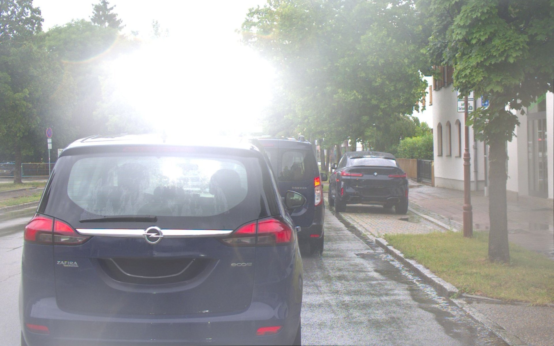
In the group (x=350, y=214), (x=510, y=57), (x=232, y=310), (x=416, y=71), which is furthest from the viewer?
(x=416, y=71)

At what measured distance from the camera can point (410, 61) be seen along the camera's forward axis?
36.8 metres

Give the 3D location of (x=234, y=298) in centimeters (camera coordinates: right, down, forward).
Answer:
(-24, 74, 573)

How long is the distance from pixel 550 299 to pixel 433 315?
55.6 inches

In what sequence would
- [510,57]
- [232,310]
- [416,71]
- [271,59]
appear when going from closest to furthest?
[232,310], [510,57], [416,71], [271,59]

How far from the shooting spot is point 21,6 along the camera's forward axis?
43351 mm

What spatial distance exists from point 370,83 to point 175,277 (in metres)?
32.6

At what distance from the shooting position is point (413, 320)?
9235mm

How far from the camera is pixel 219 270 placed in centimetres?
575

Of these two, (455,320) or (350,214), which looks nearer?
(455,320)

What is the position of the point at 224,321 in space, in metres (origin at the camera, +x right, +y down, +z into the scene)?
(-0.29, 0.87, 5.66)

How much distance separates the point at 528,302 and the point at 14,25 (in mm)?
35930

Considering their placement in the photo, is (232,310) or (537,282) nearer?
(232,310)

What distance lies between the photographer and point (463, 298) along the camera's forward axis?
10278 mm

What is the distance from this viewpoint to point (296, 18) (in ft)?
123

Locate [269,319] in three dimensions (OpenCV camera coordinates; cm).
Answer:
(-3, 87, 576)

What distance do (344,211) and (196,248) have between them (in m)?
20.5

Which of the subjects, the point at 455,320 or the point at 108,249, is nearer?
the point at 108,249

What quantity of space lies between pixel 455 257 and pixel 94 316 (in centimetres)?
845

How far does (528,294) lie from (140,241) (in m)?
5.75

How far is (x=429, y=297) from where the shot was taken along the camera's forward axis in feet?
34.7

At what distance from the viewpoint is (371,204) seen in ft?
84.3

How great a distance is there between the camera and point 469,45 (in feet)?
40.0
